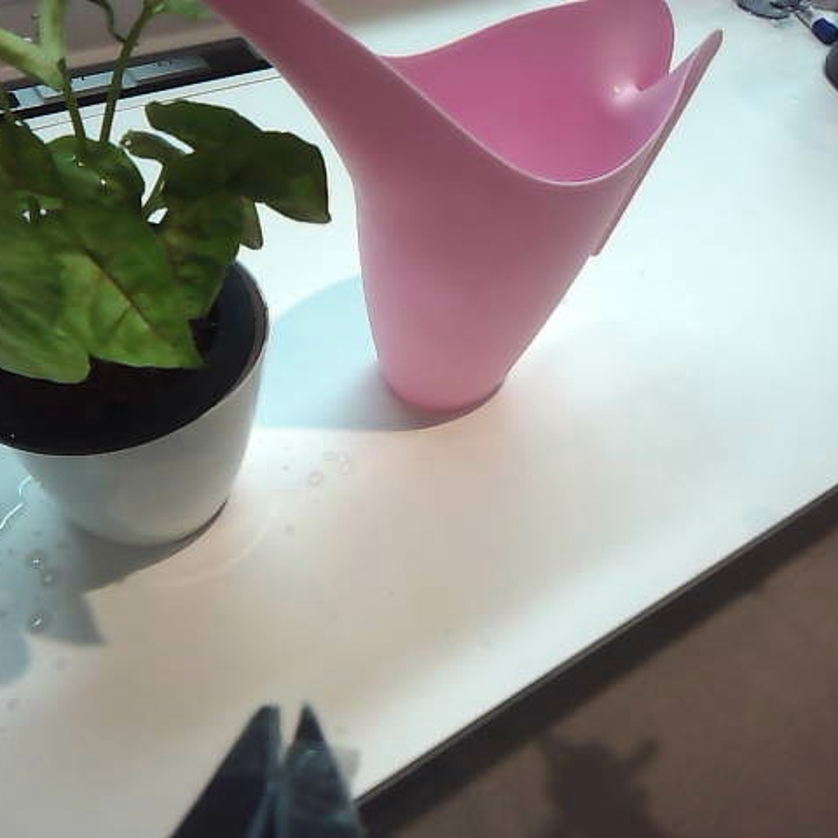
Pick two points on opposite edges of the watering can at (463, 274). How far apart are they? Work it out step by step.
Real size ≈ 20.7 cm
Endpoints: (463, 39), (463, 407)
Size in pixels = 407 - 39 = 368 px
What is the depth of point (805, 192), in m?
0.690
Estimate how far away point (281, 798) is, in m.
0.097
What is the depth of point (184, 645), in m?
0.389
